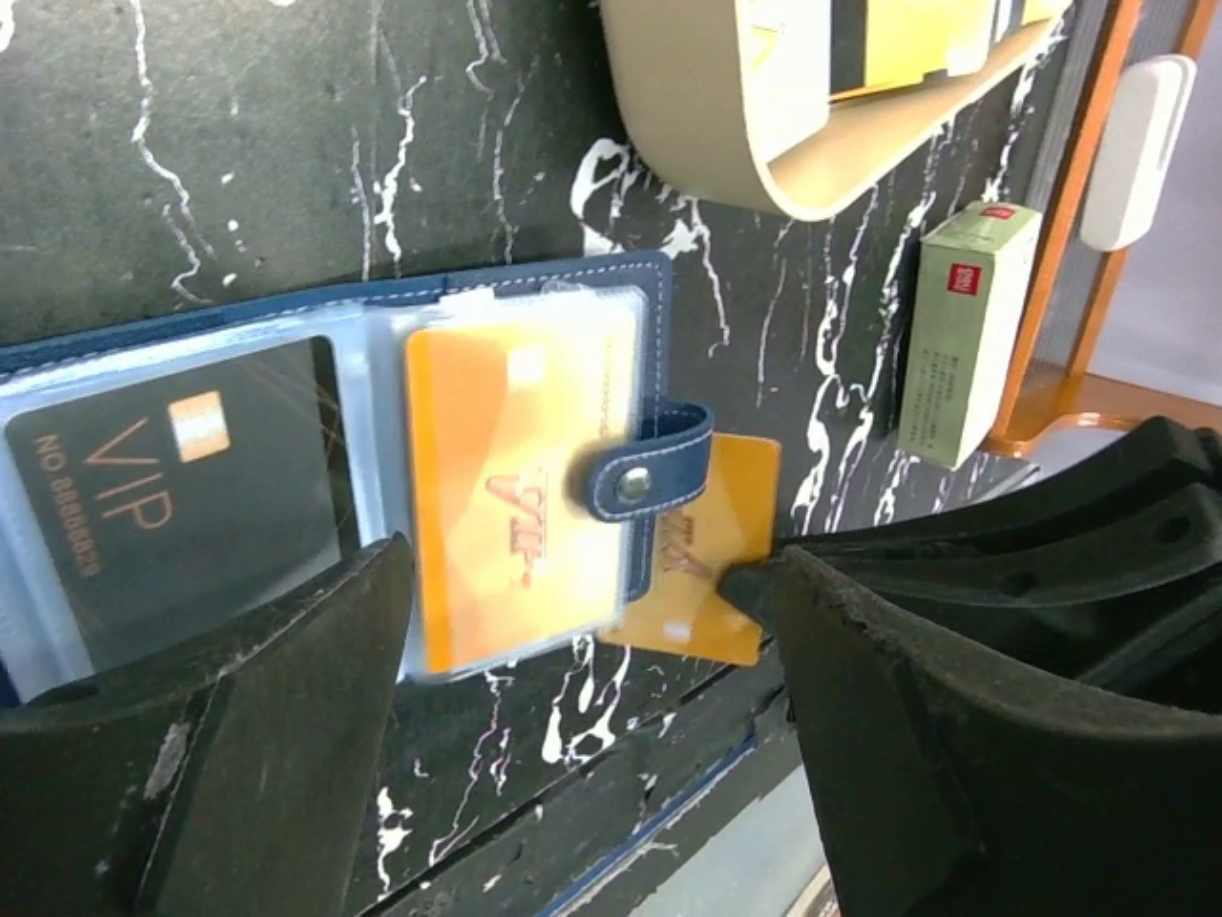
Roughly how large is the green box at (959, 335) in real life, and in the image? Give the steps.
Real size ≈ 12.4 cm
Endpoints: (932, 462), (988, 202)
Size in pixels = √((988 - 932)² + (462 - 202)²) = 266 px
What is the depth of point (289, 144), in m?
0.130
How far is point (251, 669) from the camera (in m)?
0.085
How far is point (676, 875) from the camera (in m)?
0.392
